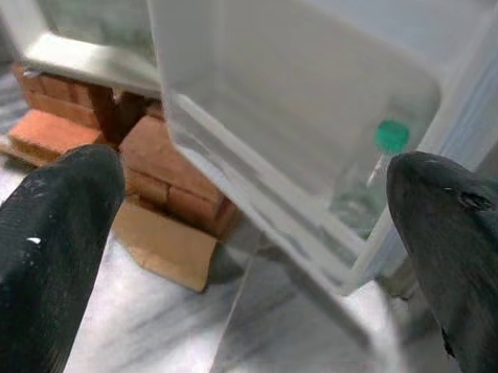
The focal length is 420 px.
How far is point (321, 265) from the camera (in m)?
0.534
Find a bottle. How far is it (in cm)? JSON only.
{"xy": [360, 196], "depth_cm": 47.0}
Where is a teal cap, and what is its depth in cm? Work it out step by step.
Position in the image: (392, 136)
Endpoints: (375, 136), (409, 136)
Size in the image = 409 − 375 = 34 px
Real size ≈ 3.4 cm
Distance = focal length × real size ÷ size in the image = 420 × 3.4 ÷ 34 = 42.0 cm
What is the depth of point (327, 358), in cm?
74.2
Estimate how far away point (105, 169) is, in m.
0.090
